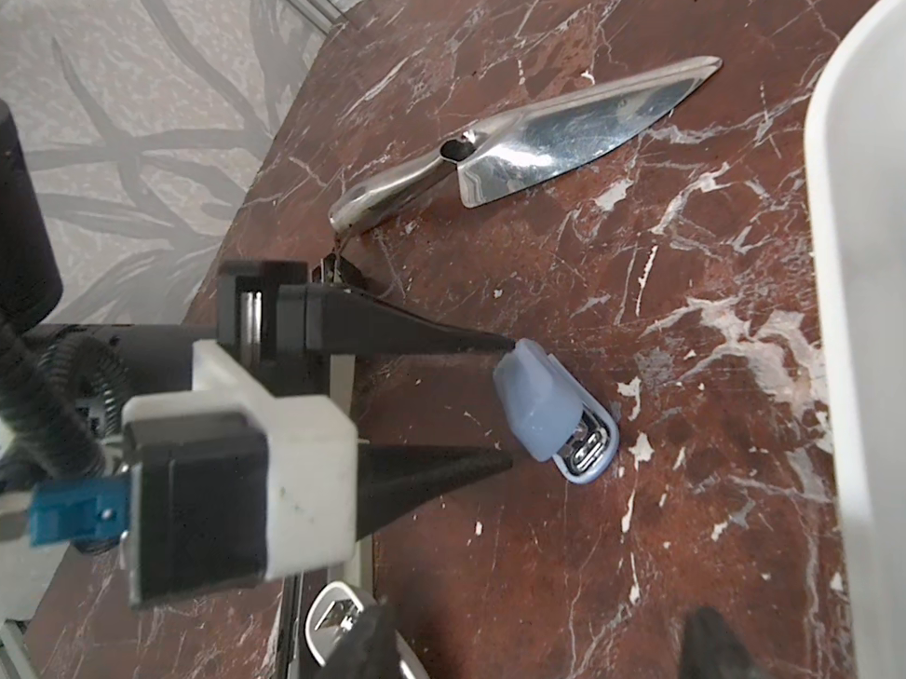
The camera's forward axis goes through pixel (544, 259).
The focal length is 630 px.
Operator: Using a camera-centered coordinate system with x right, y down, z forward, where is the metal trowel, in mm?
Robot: (16, -70, 346)
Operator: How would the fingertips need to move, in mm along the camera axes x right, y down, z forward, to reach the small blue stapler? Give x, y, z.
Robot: (10, -1, 136)
